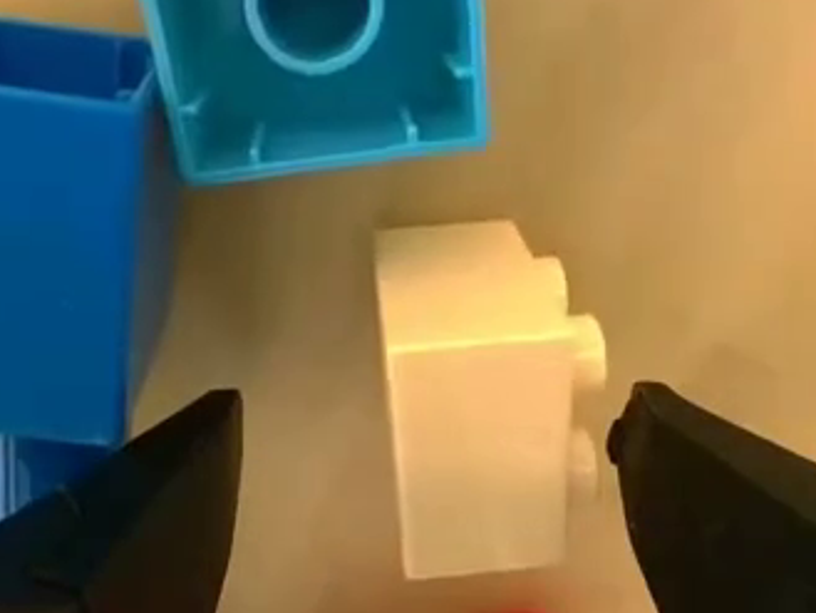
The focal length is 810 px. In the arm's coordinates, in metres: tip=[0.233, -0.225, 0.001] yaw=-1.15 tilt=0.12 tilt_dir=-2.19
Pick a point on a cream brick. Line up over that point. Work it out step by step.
Cream brick: at (477, 400)
Spot straight below the gripper: (428, 418)
Gap right in the picture ≈ 0.002 m
Gap up in the picture ≈ 0.015 m
Picture right, in the arm's axes = (cos(yaw), sin(yaw)) = (cos(-1.15), sin(-1.15)) = (0.408, -0.913)
Picture up, in the arm's axes = (-sin(yaw), cos(yaw)) = (0.913, 0.408)
Move = gap right · picture right + gap up · picture up = 0.002 · (0.408, -0.913) + 0.015 · (0.913, 0.408) = (0.015, 0.004) m
New position = tip + move = (0.233, -0.225) + (0.015, 0.004) = (0.248, -0.221) m
Length of the move = √(0.015² + 0.004²) = 0.016 m
Lined up before moving (within 0.02 m)? 0.016 < 0.02, so yes
